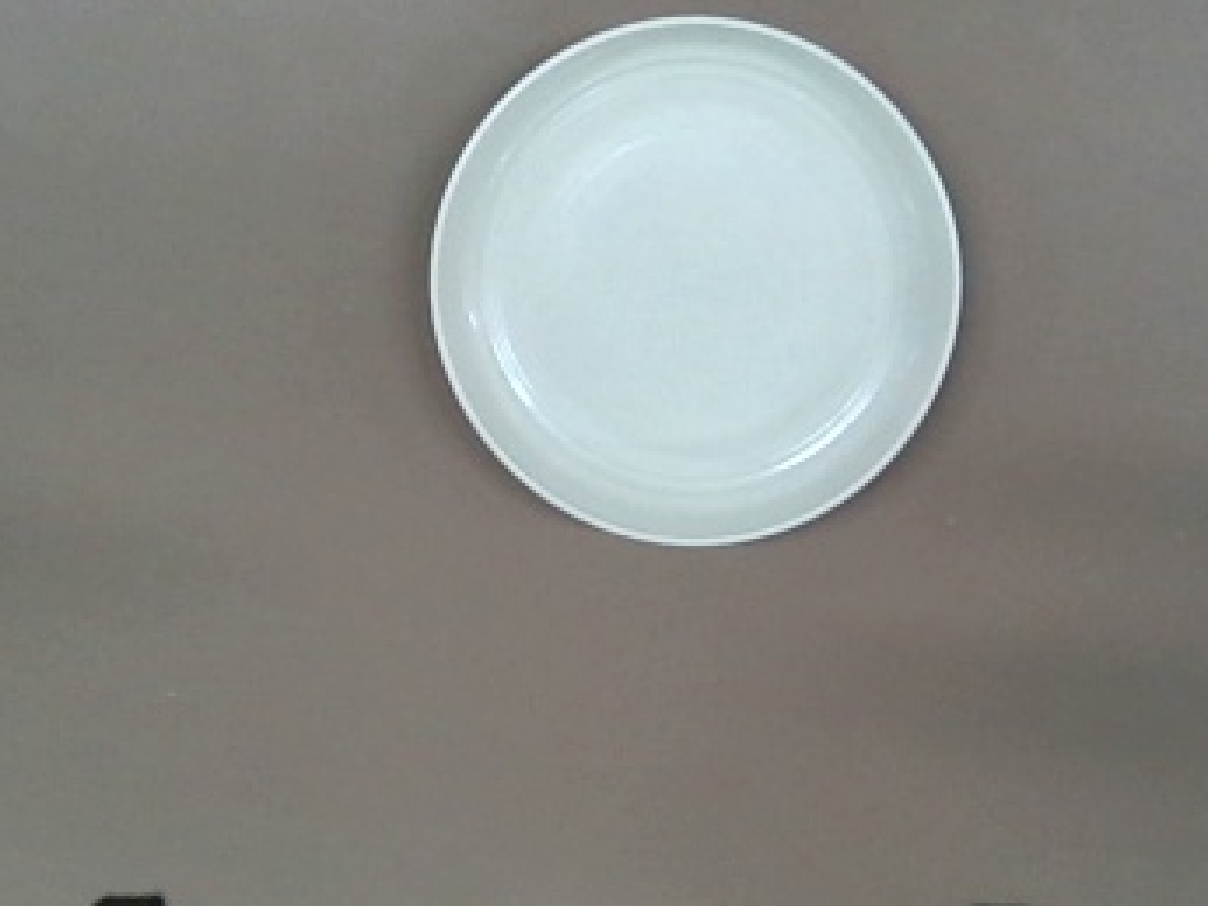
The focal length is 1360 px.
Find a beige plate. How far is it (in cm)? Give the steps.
Position in the image: (695, 281)
Opposite edges: (428, 283), (961, 283)
Apparent span = 961 - 428 = 533 px
Actual span ≈ 20.0 cm
Distance from the camera = focal length * actual span / apparent span = 1360 * 20.0 / 533 = 51.0 cm
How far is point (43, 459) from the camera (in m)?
0.56
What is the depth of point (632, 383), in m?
0.54
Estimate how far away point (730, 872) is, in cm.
59.1
